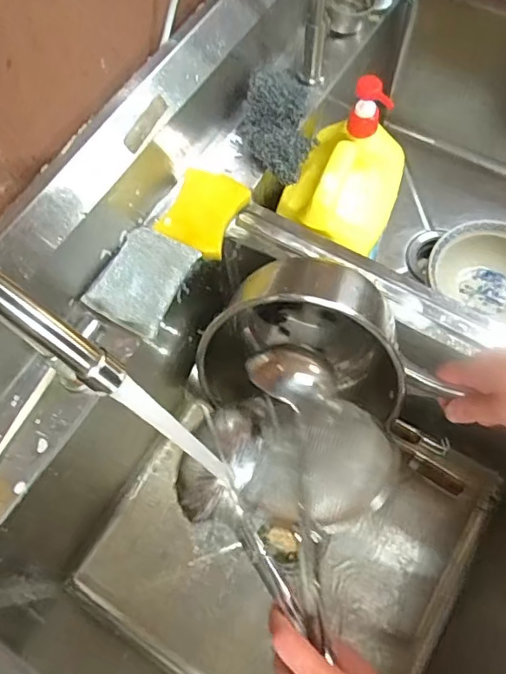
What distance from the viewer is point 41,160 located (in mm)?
516

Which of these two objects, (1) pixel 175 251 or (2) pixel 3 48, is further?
(1) pixel 175 251

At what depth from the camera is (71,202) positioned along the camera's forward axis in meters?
0.51

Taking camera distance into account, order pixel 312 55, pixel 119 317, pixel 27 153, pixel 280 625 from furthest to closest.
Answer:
pixel 312 55 > pixel 119 317 > pixel 27 153 > pixel 280 625

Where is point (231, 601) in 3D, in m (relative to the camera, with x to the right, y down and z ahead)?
(-0.028, 0.338, 0.707)

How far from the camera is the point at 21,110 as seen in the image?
1.538 ft

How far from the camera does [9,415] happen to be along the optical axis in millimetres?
549

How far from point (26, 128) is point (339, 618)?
0.67m

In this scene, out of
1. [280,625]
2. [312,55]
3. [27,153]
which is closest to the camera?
[280,625]

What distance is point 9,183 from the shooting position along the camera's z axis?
49.7 centimetres

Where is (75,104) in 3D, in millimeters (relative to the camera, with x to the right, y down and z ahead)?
(-173, -227, 516)

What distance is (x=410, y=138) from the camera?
963 millimetres

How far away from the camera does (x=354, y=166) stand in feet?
2.10

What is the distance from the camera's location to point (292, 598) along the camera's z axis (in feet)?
1.37

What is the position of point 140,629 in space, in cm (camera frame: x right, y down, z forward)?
(-14.5, 37.5, 71.0)

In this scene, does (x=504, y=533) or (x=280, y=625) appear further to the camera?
(x=504, y=533)

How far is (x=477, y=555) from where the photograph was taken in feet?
2.35

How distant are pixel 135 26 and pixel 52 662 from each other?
63.6cm

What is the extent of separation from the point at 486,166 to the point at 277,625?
83.6 cm

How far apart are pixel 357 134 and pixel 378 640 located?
631mm

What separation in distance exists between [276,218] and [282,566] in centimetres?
36.6

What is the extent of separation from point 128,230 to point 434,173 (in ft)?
1.96

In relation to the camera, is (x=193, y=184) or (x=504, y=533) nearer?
(x=193, y=184)
